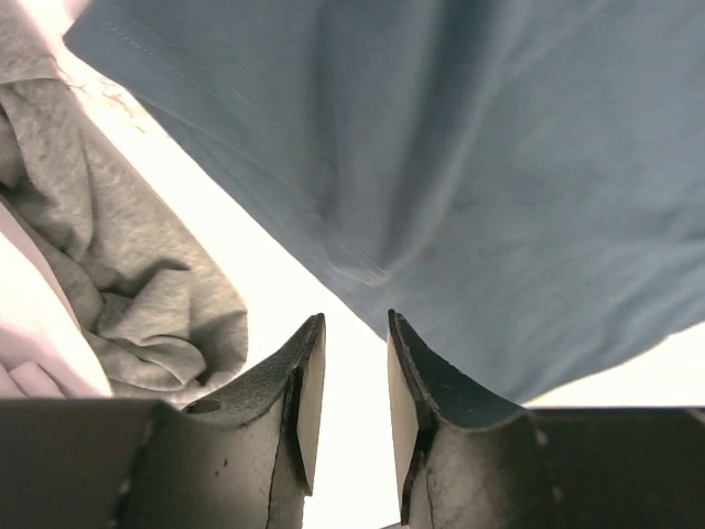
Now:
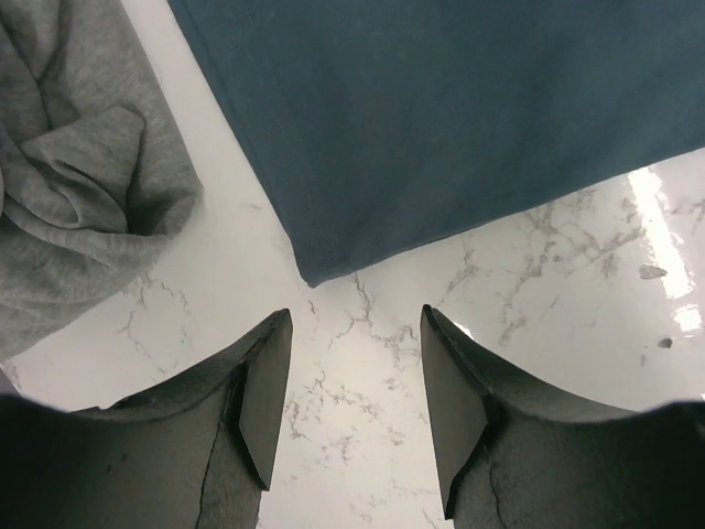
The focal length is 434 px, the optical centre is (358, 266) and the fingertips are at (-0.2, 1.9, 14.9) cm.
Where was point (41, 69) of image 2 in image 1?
[82, 254]
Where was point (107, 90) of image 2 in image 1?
[147, 252]
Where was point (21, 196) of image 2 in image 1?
[123, 377]
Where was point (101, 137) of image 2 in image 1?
[166, 304]
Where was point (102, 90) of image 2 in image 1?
[143, 254]
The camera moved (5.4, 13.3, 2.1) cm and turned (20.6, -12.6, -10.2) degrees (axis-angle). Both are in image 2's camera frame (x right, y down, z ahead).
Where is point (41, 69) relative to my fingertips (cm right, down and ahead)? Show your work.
Match in image 1: (82, 254)
Lens distortion: small
Corrected for the turn = (82, 254) rotated by (-20.6, 12.6, 10.2) degrees = (187, 369)
Shift in y = 369 - 69 = 300 px
Pixels from centre = 369 - 266 = 103 px
Depth = (focal length * move down - pixels from centre * move ahead) / shift = (434 * 13.3 - 103 * 2.1) / 300 = (5772.2 - 216.3) / 300 = 5555.9 / 300 = 18.5 cm
Right of the camera: about -13.7 cm
Down from the camera: about -8.5 cm
From the fingertips = (right, down, depth) - fingertips = (-13.7, -8.5, 18.5) - (-0.2, 1.9, 14.9) = (-13.5, -10.4, 3.6) cm
Between the fingers? no
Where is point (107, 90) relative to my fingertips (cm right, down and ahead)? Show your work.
Match in image 1: (147, 252)
Lens distortion: small
Corrected for the turn = (147, 252) rotated by (-20.6, 12.6, 10.2) degrees = (242, 379)
Shift in y = 379 - 90 = 289 px
Pixels from centre = 379 - 266 = 113 px
Depth = (focal length * move down - pixels from centre * move ahead) / shift = (434 * 13.3 - 113 * 2.1) / 289 = (5772.2 - 237.3) / 289 = 5534.9 / 289 = 19.2 cm
Right of the camera: about -11.3 cm
Down from the camera: about -7.8 cm
From the fingertips = (right, down, depth) - fingertips = (-11.3, -7.8, 19.2) - (-0.2, 1.9, 14.9) = (-11.1, -9.7, 4.3) cm
Between the fingers? no
